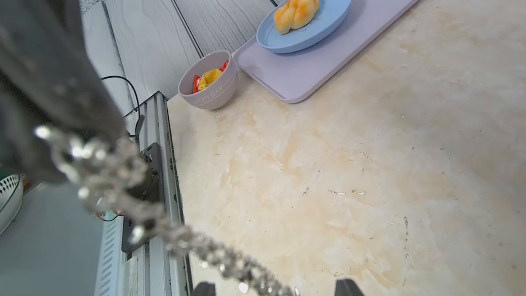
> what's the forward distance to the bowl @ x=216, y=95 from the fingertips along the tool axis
The axial distance from the jaws to the bowl @ x=216, y=95 is 38.1 centimeters.
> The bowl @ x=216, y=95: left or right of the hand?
Compared with the jaws, the bowl @ x=216, y=95 is off to the left.
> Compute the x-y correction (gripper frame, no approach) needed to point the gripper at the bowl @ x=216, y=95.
Aligning the claw with the bowl @ x=216, y=95 in the gripper's own frame takes 10.2 centimeters left and 7.6 centimeters down.
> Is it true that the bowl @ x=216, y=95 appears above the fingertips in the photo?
Yes.
